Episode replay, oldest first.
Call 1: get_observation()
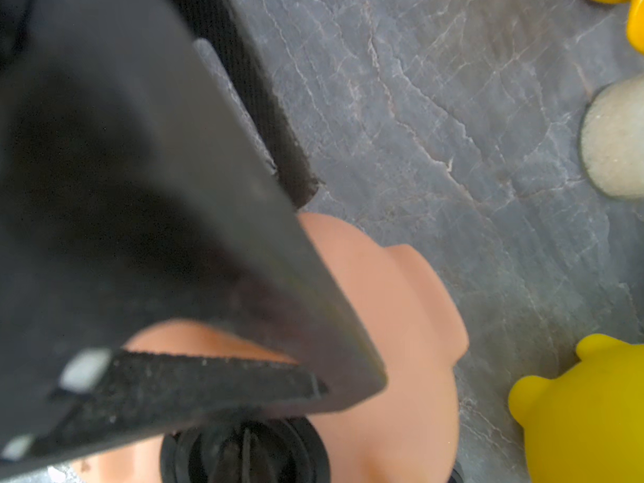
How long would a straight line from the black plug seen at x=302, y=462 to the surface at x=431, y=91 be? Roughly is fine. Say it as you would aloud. Seven inches.
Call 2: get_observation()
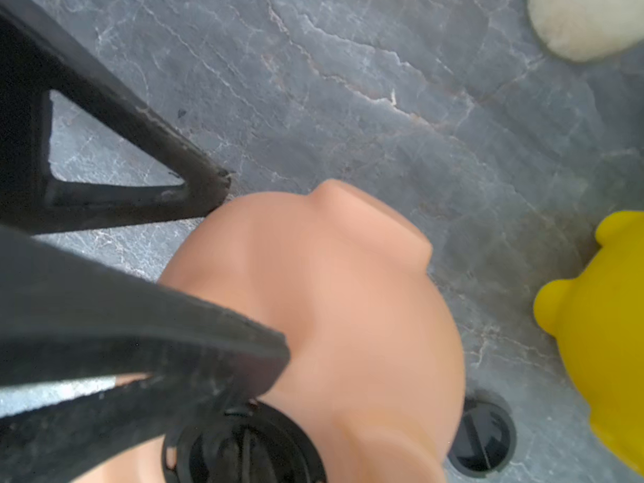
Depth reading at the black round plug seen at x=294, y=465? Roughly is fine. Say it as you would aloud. Three inches.
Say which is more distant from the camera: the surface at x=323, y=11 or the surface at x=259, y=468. The surface at x=323, y=11.
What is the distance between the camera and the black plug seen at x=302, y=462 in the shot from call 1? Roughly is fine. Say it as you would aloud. Three inches.
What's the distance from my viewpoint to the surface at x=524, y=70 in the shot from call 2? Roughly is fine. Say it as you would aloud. Eight inches.
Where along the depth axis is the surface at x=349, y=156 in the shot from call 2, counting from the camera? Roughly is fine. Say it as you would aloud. Eight inches.
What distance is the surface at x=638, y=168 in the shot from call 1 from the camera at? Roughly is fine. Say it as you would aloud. Nine inches.
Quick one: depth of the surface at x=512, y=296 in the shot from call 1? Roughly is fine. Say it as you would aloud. Nine inches.
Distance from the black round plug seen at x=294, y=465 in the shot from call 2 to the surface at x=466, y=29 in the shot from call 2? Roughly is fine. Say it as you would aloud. Eight inches.
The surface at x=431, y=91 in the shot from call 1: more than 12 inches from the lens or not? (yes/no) No.
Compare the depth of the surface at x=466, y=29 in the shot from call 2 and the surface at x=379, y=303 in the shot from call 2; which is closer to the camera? The surface at x=379, y=303 in the shot from call 2.
